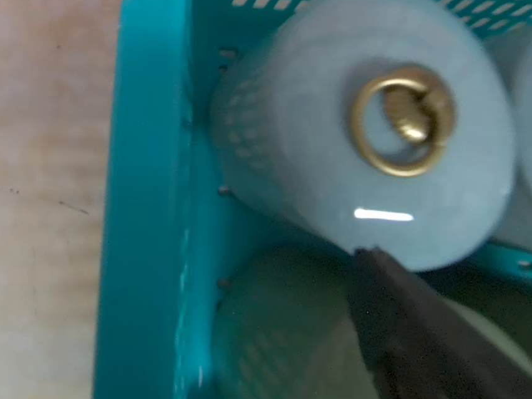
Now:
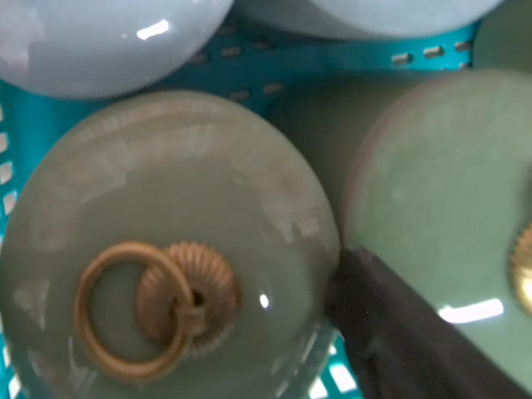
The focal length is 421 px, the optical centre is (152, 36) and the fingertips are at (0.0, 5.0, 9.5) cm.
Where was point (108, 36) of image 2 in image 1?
[424, 224]
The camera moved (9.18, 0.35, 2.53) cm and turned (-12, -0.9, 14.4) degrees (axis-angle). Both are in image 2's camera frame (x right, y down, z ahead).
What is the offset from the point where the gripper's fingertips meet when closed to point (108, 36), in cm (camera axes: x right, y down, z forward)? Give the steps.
Match in image 1: (424, 224)
Lens distortion: small
Without the rotation = (424, 224) rotated by (12, 0.9, -14.4) degrees = (445, 59)
Shift in x = 445 − 108 = 337 px
Pixels from centre = 445 − 152 = 293 px
Depth = (focal length × move right − pixels from centre × move ahead) ÷ shift = (421 × 9.18 − 293 × 2.53) ÷ 337 = (3864.78 − 741.29) ÷ 337 = 3123.49 ÷ 337 = 9.3 cm
Right of the camera = (x − centre x) × depth ÷ focal length = (108 − 152) × 9.3 ÷ 421 = -1.0 cm
Down from the camera = (y − centre y) × depth ÷ focal length = (36 − 36) × 9.3 ÷ 421 = 0.0 cm
Offset = (right, down, depth) − fingertips = (-1.0, 0.0, 9.3) − (0.0, 5.0, 9.5) = (-1.0, -5.0, -0.2) cm
Would the fingertips close on that exact spot? no
